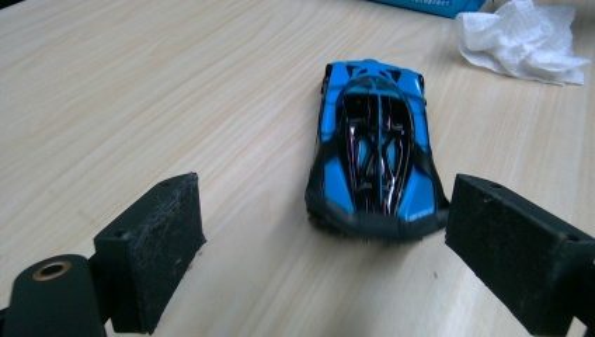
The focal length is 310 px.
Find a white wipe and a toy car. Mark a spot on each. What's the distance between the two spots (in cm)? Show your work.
White wipe: pixel (515, 41), depth: about 23.5 cm
Toy car: pixel (375, 194), depth: about 14.2 cm
Difference across the image: about 17.4 cm
Depth difference = 23.5 - 14.2 = 9.3 cm
Distance = sqrt(difference across the image^2 + depth difference^2) = sqrt(17.4^2 + 9.3^2) = 19.7 cm
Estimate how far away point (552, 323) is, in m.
0.067
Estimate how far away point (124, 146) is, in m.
0.197
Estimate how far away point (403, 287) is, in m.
0.147
